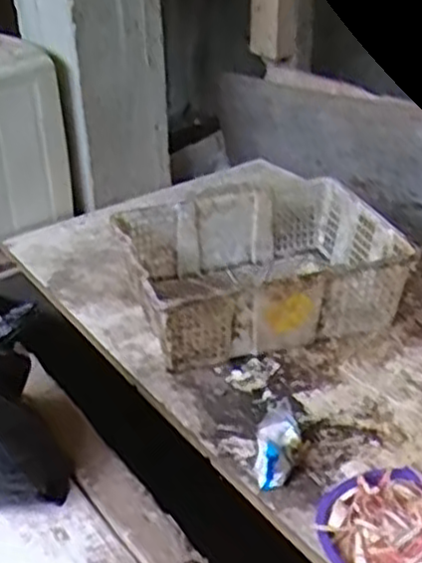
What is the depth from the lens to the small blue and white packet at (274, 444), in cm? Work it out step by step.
Edge pixels: (282, 398), (275, 488)
Real size parallel to the image plane ≈ 13.3 cm
Size in the image = √((282 - 275)² + (488 - 398)²) = 90 px
Focal length ≈ 750 px
Distance = focal length × real size / size in the image = 750 × 13.3 / 90 = 110.8 cm
